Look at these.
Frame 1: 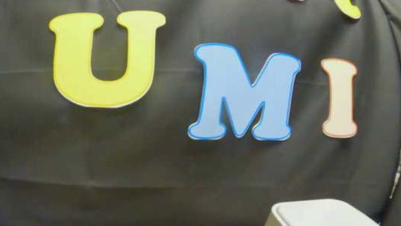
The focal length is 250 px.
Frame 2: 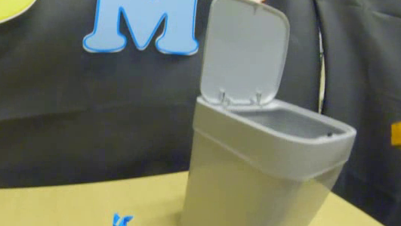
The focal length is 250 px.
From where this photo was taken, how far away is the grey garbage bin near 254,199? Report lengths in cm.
about 27.5 cm
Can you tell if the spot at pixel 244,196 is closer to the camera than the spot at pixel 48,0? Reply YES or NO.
YES
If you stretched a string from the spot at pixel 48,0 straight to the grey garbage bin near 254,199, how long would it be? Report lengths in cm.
about 67.9 cm
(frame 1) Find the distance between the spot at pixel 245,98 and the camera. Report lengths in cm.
about 80.5 cm
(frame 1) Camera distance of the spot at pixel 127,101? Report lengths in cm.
about 71.6 cm
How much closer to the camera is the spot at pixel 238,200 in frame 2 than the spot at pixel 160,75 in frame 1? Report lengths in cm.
45.7 cm
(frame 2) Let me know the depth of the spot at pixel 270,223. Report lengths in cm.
about 27.1 cm
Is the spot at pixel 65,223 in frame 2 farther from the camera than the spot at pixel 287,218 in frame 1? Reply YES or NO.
NO
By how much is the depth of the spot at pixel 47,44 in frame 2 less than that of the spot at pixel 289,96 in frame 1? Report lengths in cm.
33.9 cm
